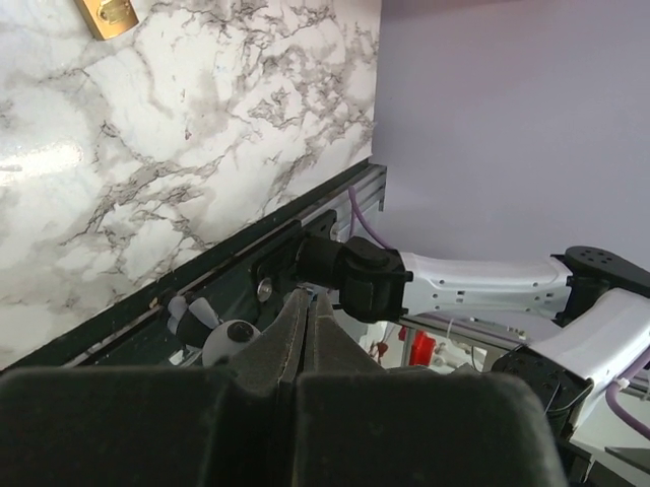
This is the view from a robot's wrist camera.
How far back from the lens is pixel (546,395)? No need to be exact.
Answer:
About 27 cm.
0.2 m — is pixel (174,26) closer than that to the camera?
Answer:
no
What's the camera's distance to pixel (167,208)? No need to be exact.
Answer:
32 cm, roughly.
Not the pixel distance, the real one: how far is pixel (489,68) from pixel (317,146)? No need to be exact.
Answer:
About 31 cm.
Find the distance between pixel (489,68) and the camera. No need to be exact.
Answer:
Roughly 61 cm.
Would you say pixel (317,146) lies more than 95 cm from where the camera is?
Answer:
no
